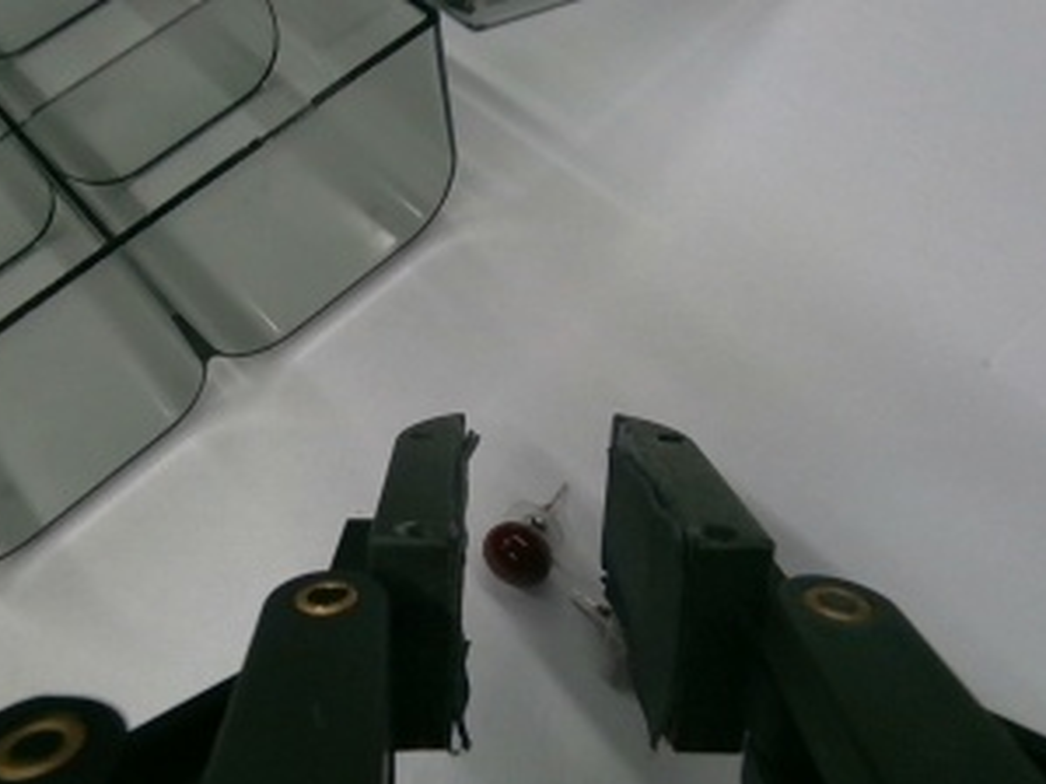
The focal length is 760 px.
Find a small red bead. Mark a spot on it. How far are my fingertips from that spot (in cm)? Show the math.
Where the fingertips would meet: pixel (520, 464), depth ≈ 11.2 cm
Small red bead: pixel (516, 547), depth ≈ 12.1 cm
Forward = object depth − fingertip depth = 12.1 − 11.2 = 0.9 cm
Right of the fingertips ≈ 0.0 cm
Down from the fingertips ≈ 1.4 cm
Straight-line distance = √(forward² + right² + down²) = √(0.9² + 0.0² + 1.4²) = 1.7 cm
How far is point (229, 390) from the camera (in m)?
0.15
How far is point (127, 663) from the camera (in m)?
0.13
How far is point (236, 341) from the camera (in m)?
0.14
